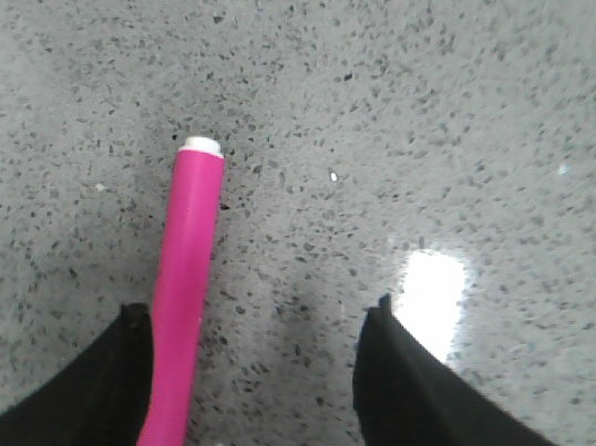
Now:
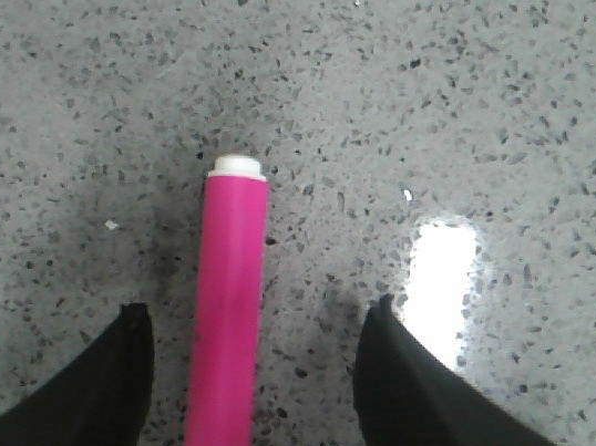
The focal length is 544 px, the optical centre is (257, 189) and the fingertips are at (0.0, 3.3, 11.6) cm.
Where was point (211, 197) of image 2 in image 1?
[179, 167]
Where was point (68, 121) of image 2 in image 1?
[72, 103]
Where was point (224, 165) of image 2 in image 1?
[191, 143]
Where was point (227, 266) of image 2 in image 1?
[187, 223]
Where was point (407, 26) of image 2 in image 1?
[343, 48]
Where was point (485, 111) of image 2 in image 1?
[398, 117]
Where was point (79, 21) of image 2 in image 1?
[88, 26]
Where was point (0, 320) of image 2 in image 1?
[7, 256]
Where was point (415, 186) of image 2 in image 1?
[340, 171]
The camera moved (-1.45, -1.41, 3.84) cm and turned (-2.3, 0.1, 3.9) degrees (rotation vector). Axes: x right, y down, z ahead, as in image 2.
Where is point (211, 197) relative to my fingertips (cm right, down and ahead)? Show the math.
Same point in image 1: (179, 167)
Lens distortion: small
Without the rotation = (179, 167) rotated by (2.3, -0.1, -3.9) degrees = (176, 150)
Parallax in y = 150 - 197 = -47 px
Pixels from centre = 150 - 189 = -39 px
Depth = (focal length × move down - pixels from centre × move ahead) / parallax = (544 × (-1.41) - (-39) × 3.84) / (-47) = (-767.04 - (-149.76)) / (-47) = -617.28 / (-47) = 13.1 cm
Right of the camera = (x - centre x) × depth / focal length = (211 - 257) × 13.1 / 544 = -1.1 cm
Down from the camera = (y - centre y) × depth / focal length = (197 - 189) × 13.1 / 544 = 0.2 cm
Offset = (right, down, depth) - fingertips = (-1.1, 0.2, 13.1) - (0.0, 3.3, 11.6) = (-1.1, -3.1, 1.5) cm
Is that point where the fingertips would close? no
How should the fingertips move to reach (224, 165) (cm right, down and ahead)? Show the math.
Same point in image 1: (191, 143)
Lens distortion: small
Without the rotation = (191, 143) rotated by (2.3, -0.1, -3.9) degrees = (186, 126)
Parallax in y = 126 - 165 = -39 px
Pixels from centre = 126 - 189 = -63 px
Depth = (focal length × move down - pixels from centre × move ahead) / parallax = (544 × (-1.41) - (-63) × 3.84) / (-39) = (-767.04 - (-241.92)) / (-39) = -525.12 / (-39) = 13.5 cm
Right of the camera = (x - centre x) × depth / focal length = (224 - 257) × 13.5 / 544 = -0.8 cm
Down from the camera = (y - centre y) × depth / focal length = (165 - 189) × 13.5 / 544 = -0.6 cm
Offset = (right, down, depth) - fingertips = (-0.8, -0.6, 13.5) - (0.0, 3.3, 11.6) = (-0.8, -3.9, 1.9) cm
Is that point where the fingertips would close? no
